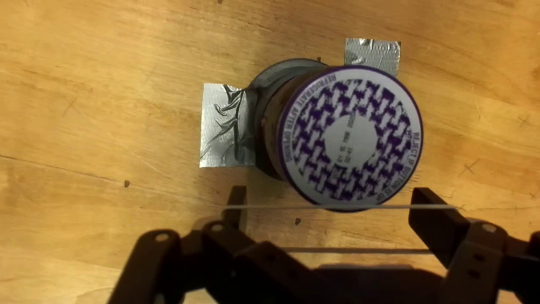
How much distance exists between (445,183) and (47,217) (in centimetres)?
35.0

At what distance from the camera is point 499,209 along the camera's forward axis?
29.5 centimetres

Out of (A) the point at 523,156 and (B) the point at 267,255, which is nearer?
(B) the point at 267,255

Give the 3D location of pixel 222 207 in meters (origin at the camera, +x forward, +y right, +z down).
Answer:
(0.272, -0.043, 0.048)

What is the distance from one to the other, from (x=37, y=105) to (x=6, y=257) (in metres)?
0.132

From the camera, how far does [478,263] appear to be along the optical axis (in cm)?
8.9

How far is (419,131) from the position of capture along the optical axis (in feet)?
0.542

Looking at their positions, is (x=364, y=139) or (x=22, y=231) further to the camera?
(x=22, y=231)

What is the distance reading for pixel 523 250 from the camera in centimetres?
11.1

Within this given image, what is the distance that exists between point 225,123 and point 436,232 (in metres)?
0.176

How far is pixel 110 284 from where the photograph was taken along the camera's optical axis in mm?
272

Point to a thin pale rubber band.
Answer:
(274, 207)

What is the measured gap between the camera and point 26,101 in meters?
0.244

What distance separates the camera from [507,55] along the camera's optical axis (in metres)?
0.268

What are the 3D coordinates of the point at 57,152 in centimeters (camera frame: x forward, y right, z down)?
(25.2, -17.5, -0.1)

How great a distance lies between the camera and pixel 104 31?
241 millimetres

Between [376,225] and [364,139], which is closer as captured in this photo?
[364,139]

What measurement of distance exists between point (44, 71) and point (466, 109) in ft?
1.156
